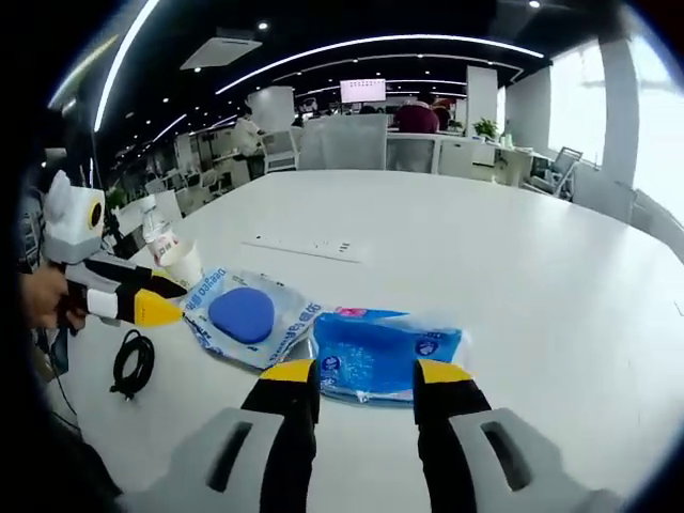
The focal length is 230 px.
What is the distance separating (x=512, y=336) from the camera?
216mm

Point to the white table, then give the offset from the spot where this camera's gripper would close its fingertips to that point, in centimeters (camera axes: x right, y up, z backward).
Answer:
(513, 268), offset (24.6, 4.3, -18.8)

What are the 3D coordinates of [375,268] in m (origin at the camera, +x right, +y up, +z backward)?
(0.025, -0.011, -0.344)

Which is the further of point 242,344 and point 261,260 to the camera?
point 261,260

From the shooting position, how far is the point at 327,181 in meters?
0.797

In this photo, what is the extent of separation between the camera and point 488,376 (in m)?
0.182

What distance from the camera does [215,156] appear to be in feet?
13.102

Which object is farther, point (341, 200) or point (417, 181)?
point (417, 181)

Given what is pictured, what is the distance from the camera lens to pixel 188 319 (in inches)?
9.81

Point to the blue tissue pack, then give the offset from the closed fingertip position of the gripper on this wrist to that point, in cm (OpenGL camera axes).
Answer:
[387, 351], offset (1.4, -2.6, -6.7)

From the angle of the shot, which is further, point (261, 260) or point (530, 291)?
point (261, 260)

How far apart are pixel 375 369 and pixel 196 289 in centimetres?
28.5

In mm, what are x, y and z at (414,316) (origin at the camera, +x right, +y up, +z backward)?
(66, -67, -261)

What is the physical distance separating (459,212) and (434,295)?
30.7cm

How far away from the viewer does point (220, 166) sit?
149.43 inches

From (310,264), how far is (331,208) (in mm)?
234

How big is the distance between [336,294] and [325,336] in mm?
103

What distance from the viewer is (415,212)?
20.02 inches

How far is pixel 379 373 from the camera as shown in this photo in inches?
7.27
